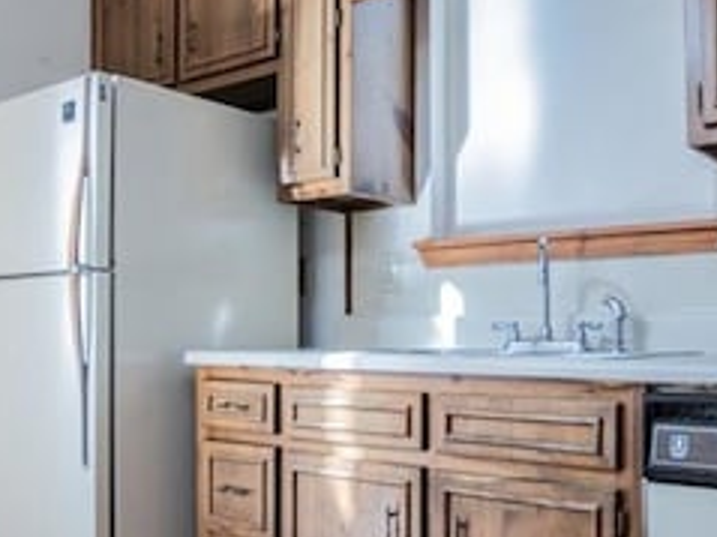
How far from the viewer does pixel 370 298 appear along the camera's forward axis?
285cm

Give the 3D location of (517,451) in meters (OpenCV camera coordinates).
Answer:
(0.34, 0.39, 1.81)

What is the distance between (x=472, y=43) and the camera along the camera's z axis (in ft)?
8.70

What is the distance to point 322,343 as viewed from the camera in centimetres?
297

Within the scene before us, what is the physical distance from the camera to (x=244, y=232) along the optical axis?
2.82 metres

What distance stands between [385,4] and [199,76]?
740mm

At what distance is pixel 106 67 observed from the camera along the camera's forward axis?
11.4ft

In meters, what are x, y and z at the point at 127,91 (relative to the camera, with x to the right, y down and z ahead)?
(-0.62, -0.48, 2.53)

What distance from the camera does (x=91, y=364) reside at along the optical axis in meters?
2.44

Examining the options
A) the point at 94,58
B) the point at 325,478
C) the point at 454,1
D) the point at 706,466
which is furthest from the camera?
the point at 94,58

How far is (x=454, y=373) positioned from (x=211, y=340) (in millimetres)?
1021

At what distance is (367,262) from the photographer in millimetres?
2871

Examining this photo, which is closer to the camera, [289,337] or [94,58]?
[289,337]

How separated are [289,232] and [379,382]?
39.0 inches

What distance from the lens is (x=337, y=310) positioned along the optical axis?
2.94m

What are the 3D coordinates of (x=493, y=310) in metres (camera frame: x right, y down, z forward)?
(0.40, 0.13, 2.51)

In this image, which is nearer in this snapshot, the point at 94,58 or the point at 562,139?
the point at 562,139

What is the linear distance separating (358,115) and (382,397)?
930mm

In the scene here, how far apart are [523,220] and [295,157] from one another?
28.4 inches

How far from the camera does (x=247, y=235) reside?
2827 mm

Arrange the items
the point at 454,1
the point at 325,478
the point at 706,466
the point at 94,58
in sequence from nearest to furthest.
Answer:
1. the point at 706,466
2. the point at 325,478
3. the point at 454,1
4. the point at 94,58

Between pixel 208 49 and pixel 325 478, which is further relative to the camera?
pixel 208 49

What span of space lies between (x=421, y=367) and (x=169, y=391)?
0.92 metres
